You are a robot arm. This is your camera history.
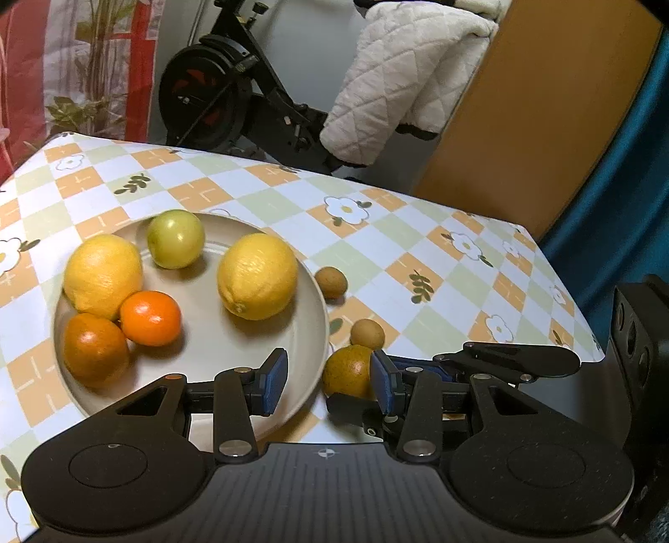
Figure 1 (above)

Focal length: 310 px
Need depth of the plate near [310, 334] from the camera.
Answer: 21.6 cm
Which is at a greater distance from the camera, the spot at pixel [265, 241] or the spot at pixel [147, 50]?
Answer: the spot at pixel [147, 50]
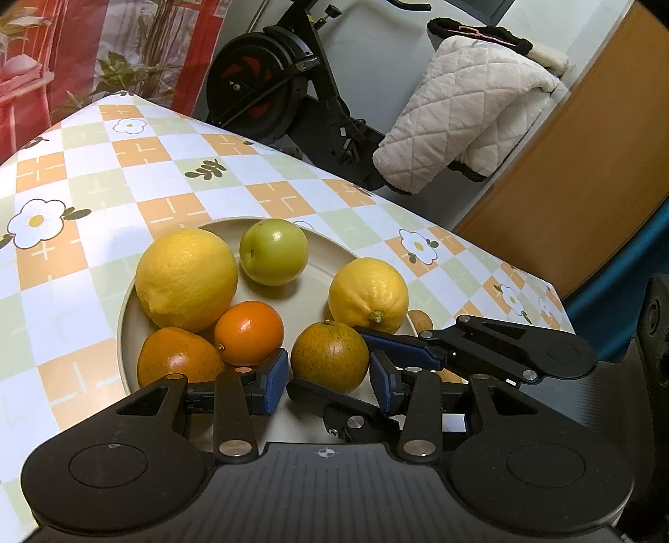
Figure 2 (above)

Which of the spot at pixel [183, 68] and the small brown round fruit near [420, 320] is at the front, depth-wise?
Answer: the small brown round fruit near [420, 320]
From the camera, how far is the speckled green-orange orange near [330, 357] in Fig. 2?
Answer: 14.2 cm
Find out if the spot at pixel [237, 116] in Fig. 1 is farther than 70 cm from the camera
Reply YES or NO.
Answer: YES
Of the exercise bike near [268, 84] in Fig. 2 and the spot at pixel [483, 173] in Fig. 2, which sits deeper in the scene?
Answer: the exercise bike near [268, 84] in Fig. 2
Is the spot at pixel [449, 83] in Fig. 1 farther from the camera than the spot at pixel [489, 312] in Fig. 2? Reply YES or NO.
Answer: YES
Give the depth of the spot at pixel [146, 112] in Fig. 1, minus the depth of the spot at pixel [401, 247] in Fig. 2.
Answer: 42.7 cm
